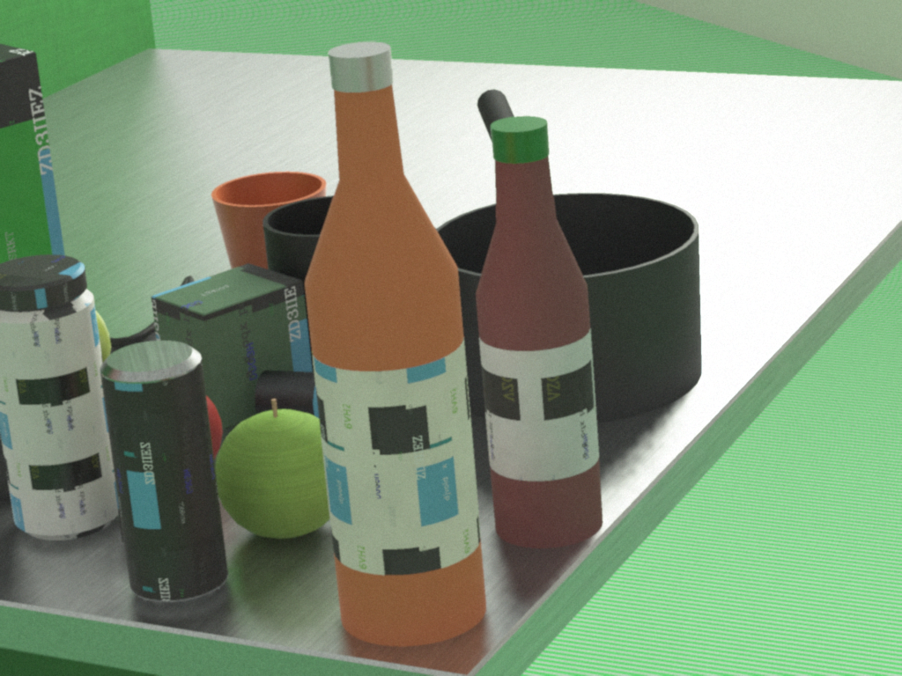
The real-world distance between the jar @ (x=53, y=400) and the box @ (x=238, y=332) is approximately 0.19 m.
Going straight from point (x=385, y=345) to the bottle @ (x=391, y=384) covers 0.02 m.
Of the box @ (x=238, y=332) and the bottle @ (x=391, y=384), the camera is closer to the bottle.
